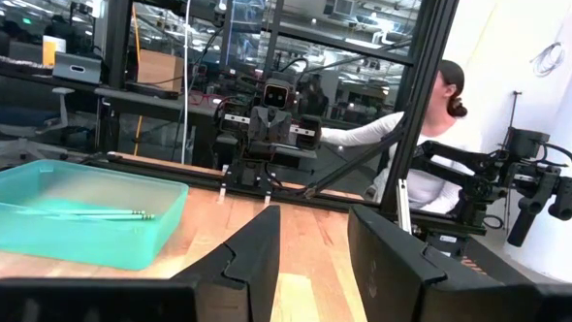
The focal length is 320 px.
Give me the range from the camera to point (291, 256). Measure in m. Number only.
0.53

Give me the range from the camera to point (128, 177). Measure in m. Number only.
0.57

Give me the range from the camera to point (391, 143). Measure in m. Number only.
0.77

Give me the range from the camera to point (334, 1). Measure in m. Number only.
3.51

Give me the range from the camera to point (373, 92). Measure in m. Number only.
3.27

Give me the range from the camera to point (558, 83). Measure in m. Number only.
2.04

